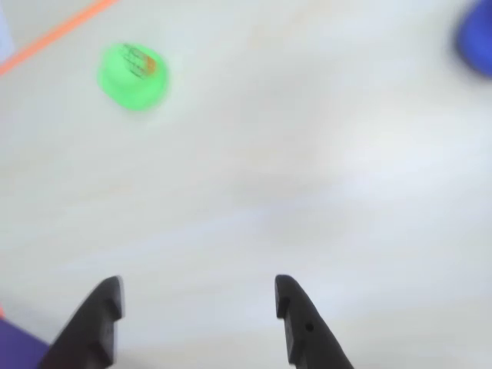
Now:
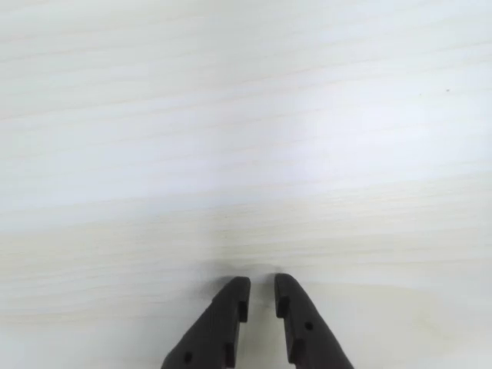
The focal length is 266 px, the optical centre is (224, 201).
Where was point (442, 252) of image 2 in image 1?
out of view
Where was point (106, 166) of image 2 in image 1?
[259, 319]
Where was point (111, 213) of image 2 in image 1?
[267, 348]
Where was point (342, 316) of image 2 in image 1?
out of view
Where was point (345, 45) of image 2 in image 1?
[394, 232]
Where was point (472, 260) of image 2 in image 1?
out of view
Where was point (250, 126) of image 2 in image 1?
[344, 287]
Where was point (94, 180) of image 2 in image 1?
[253, 328]
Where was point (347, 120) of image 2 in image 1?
[407, 277]
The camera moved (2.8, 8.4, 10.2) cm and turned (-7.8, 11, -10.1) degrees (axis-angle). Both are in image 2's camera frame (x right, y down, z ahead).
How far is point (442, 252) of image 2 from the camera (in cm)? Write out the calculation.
Match in image 1: out of view, so can't triangulate
Estimated depth ≈ 11.9 cm
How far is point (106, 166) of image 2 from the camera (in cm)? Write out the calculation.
Match in image 1: (259, 319)
Lens distortion: small
Without the rotation = (259, 319) rotated by (7.8, -11, 10.1) degrees = (190, 278)
Disparity in y = 278 - 166 = 112 px
Pixels from centre = 278 - 201 = 77 px
Depth = (focal length × move down - pixels from centre × move ahead) / disparity = (266 × 8.4 - 77 × 10.2) / 112 = (2234.4 - 785.4) / 112 = 1449 / 112 = 12.9 cm
